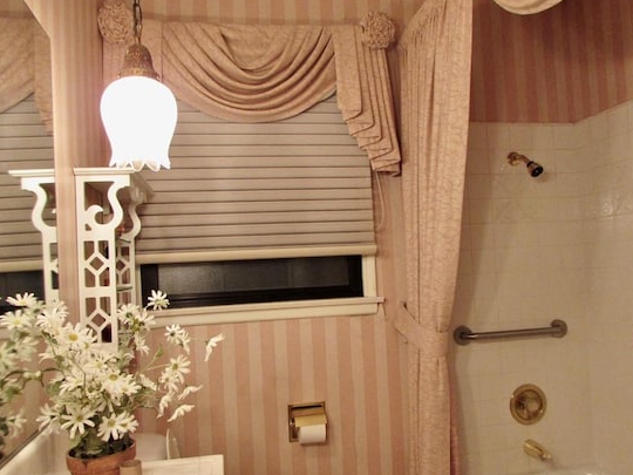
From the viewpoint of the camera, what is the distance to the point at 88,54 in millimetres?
1638

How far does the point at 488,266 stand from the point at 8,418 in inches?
72.5

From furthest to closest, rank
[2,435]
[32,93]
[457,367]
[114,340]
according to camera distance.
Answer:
[457,367], [114,340], [32,93], [2,435]

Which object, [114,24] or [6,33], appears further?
[114,24]

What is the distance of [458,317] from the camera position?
2.05m

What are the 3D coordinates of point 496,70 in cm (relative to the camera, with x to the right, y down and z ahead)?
(82, -76, 214)

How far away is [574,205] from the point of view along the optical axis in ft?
7.15

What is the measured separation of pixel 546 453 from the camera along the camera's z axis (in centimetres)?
203

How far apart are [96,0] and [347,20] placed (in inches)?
39.6

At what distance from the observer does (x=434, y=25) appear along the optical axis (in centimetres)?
167

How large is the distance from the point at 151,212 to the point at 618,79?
2028mm

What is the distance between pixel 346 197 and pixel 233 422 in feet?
3.35

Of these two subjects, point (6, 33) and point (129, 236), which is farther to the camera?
point (129, 236)

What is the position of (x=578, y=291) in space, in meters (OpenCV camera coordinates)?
(1.22, 0.25, 2.15)

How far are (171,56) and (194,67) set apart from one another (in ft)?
0.31

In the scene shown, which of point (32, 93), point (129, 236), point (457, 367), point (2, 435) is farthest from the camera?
point (457, 367)

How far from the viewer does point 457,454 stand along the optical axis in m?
1.74

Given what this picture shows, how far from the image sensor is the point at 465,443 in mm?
2005

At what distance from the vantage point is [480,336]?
2.02 meters

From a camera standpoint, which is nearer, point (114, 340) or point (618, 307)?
point (114, 340)

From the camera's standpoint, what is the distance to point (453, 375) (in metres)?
2.01

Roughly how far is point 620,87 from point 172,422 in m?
2.32

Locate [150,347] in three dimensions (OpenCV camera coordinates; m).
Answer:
(-0.65, 0.43, 1.81)
